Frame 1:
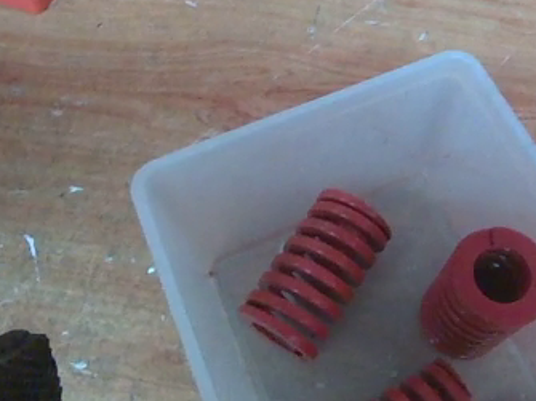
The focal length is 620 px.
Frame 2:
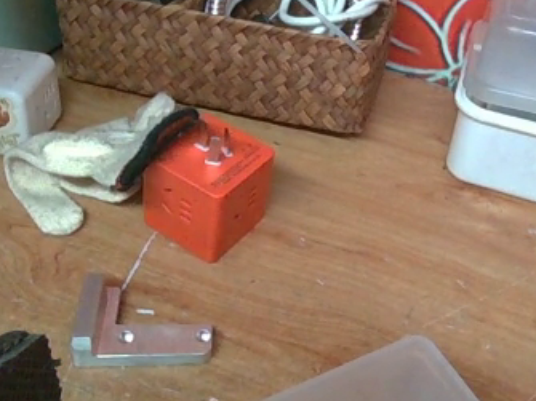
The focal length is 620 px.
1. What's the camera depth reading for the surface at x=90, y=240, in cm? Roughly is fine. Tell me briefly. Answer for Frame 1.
24 centimeters or so.
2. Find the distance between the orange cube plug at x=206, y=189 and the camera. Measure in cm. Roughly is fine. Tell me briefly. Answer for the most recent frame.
36 centimeters.
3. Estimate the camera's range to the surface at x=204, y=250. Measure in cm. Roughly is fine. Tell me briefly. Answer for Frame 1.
Its depth is about 22 centimeters.
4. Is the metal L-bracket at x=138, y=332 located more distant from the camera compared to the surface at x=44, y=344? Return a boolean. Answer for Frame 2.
True
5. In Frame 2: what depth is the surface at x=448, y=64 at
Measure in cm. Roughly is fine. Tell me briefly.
It's roughly 62 centimeters from the lens.
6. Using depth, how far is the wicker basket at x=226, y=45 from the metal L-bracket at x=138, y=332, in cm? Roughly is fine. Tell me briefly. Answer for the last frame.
I'd say 23 centimeters.
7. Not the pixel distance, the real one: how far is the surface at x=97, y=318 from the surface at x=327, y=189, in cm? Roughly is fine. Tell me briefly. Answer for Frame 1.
Straight line: 9 centimeters.
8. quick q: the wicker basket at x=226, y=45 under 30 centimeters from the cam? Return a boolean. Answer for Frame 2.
False
